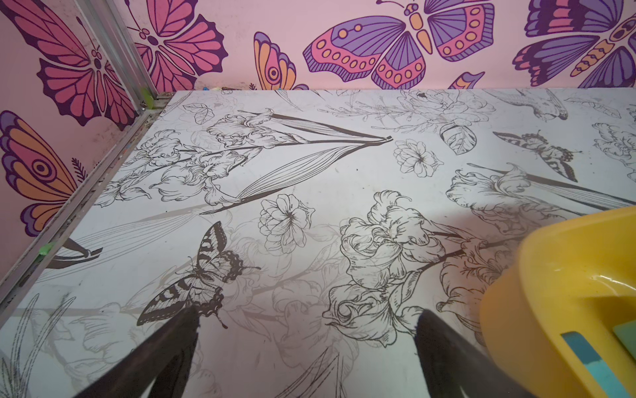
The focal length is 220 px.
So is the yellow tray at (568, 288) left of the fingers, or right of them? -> right
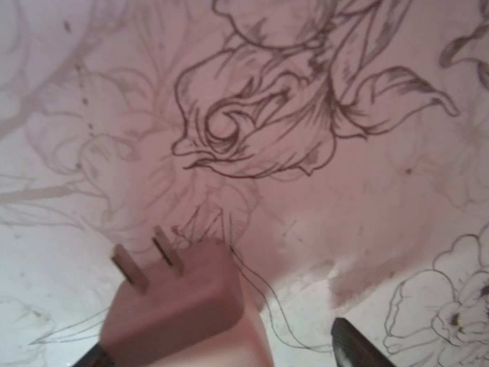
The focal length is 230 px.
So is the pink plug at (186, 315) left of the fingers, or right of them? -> left
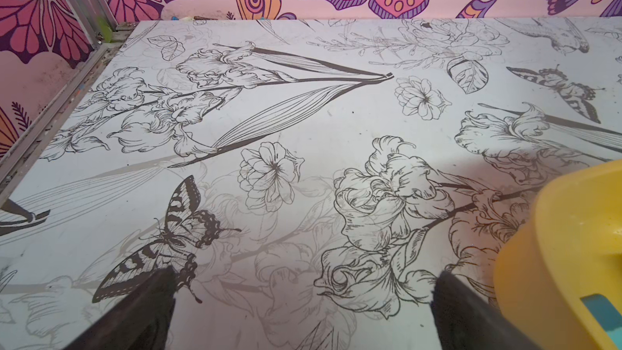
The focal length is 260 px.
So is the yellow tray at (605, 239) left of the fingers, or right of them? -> right
